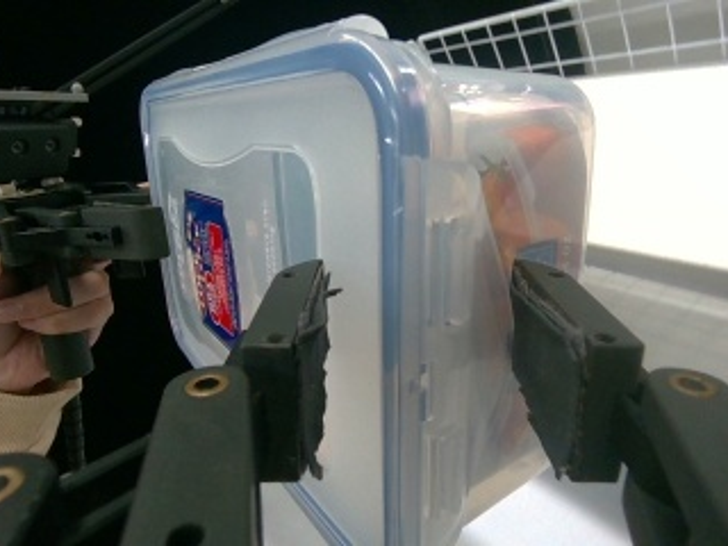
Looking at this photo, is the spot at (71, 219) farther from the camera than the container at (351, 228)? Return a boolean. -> true
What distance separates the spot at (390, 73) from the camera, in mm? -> Close to 79 mm.
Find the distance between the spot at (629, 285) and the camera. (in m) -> Close to 0.422 m.
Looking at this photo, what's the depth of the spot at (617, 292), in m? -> Its depth is about 0.423 m.
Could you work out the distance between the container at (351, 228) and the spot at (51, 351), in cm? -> 27.4 cm or so.
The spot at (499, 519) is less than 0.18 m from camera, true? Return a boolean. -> false
